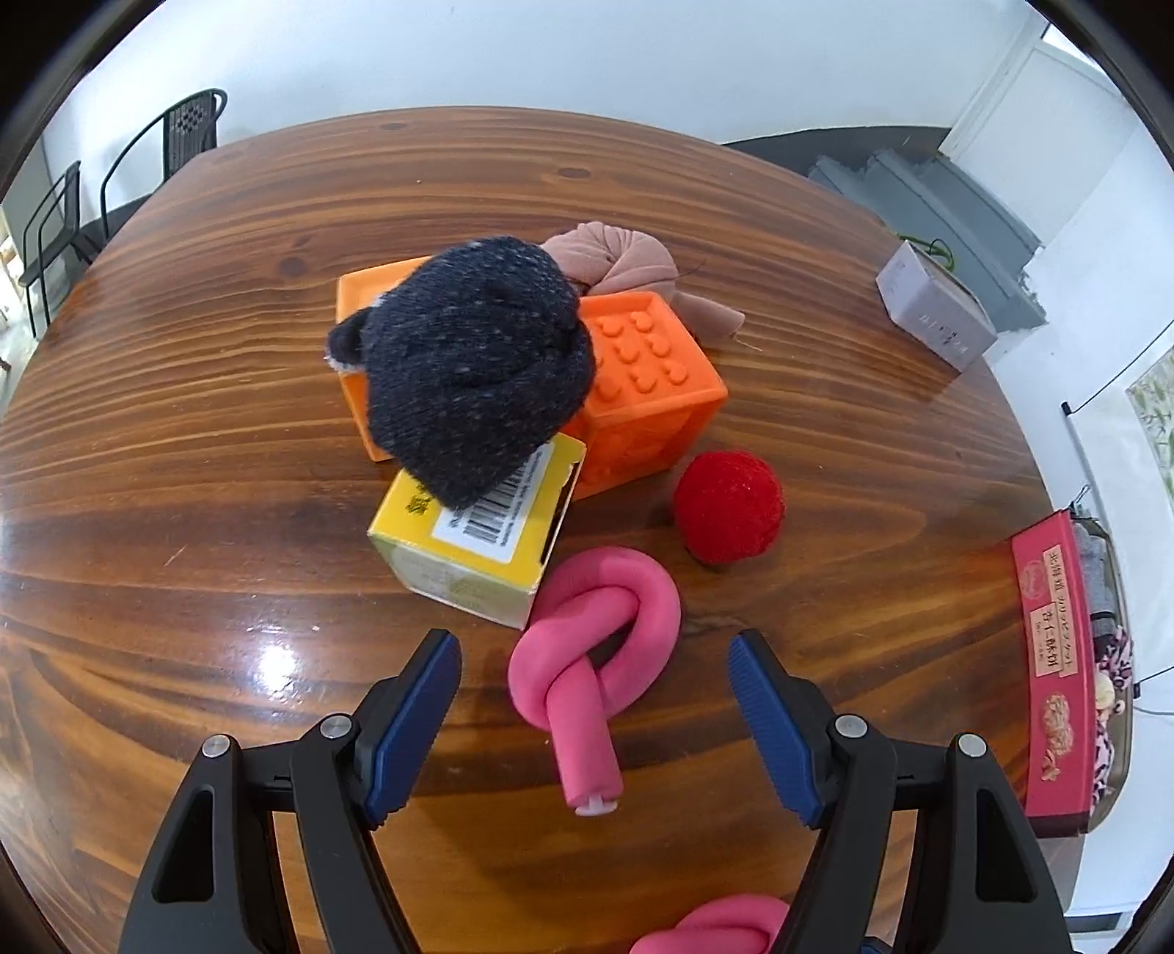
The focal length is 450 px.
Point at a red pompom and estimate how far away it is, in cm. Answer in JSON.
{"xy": [728, 505], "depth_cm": 14.4}
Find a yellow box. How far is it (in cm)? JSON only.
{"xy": [476, 543], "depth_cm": 10.2}
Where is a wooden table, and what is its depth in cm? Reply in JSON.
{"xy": [220, 455], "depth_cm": 14.3}
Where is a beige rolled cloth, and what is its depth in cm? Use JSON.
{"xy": [623, 256], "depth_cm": 16.3}
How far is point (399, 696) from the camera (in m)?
0.084
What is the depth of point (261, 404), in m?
0.157
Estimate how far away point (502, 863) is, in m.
0.112
